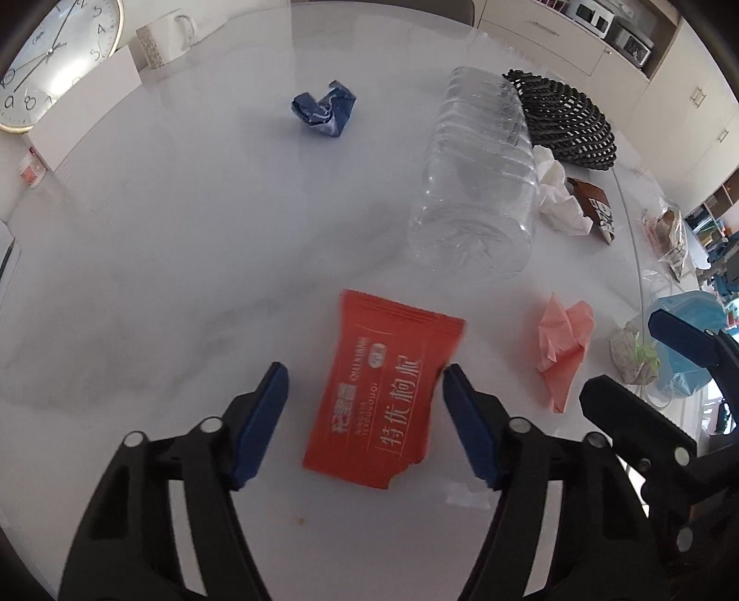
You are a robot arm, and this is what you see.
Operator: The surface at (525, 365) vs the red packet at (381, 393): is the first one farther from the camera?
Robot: yes
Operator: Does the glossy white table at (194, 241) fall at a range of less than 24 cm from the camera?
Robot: yes
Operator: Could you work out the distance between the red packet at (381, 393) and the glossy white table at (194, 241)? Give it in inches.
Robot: 5.2 in
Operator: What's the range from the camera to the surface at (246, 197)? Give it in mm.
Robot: Depth: 156 mm.
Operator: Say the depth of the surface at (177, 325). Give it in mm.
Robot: Somewhere near 125 mm.
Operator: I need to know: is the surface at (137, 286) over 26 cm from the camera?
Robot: no
